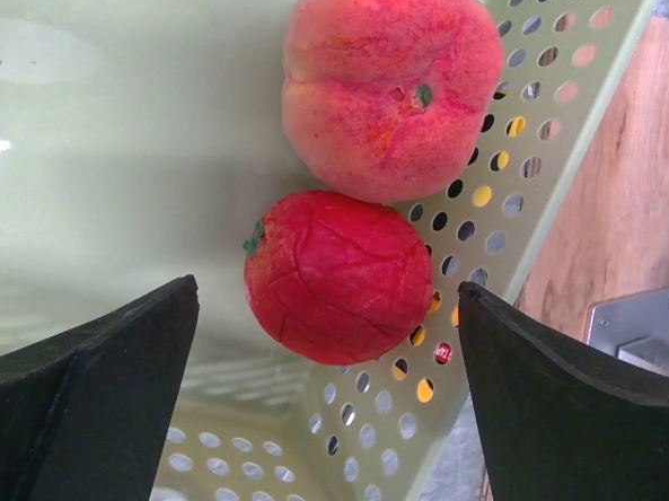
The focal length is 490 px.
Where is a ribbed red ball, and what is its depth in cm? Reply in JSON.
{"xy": [339, 275], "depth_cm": 15.7}
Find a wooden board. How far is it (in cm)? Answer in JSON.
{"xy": [644, 235], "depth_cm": 31.5}
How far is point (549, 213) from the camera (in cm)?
16.5
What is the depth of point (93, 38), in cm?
16.4
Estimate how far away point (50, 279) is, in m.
0.175
